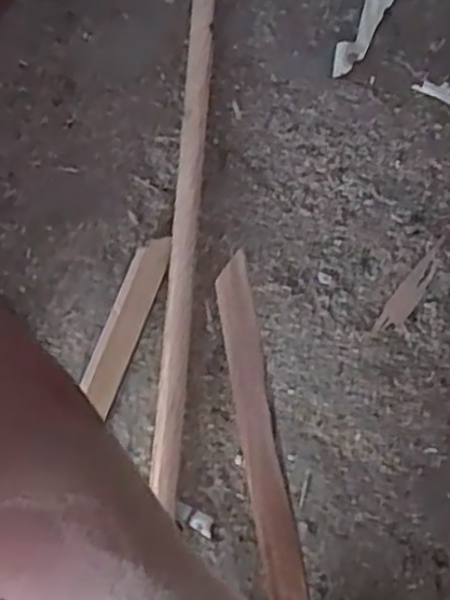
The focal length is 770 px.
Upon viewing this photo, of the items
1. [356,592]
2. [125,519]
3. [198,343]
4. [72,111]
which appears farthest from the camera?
[72,111]

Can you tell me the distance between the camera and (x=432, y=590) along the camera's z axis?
1.649 feet

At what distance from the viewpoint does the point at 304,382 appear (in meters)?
0.558

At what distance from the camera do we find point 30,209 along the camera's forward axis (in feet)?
2.018

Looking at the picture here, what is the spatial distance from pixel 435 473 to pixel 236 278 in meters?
0.194

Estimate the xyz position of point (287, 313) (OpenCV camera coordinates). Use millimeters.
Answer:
(47, 10, 575)

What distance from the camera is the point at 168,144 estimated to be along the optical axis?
24.48 inches

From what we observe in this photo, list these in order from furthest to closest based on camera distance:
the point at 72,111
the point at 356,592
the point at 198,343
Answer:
the point at 72,111 > the point at 198,343 > the point at 356,592

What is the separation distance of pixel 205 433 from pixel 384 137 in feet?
0.895

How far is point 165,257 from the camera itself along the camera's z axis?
0.586m

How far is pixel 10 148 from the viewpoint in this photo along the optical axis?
2.083 feet

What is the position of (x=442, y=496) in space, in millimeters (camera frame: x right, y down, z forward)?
(149, 135, 523)

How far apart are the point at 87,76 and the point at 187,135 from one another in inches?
4.49

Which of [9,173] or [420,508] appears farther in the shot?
[9,173]

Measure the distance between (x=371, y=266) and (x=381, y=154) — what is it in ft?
0.309

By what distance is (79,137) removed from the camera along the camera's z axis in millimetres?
630

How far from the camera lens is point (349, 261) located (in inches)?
23.11

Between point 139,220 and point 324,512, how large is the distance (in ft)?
0.851

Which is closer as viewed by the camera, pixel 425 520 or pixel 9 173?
pixel 425 520

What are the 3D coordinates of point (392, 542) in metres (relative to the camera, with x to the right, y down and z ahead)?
(0.112, 0.161, 0.515)

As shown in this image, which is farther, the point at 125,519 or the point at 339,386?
the point at 339,386

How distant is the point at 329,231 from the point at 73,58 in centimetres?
26.7

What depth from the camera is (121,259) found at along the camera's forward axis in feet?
1.951
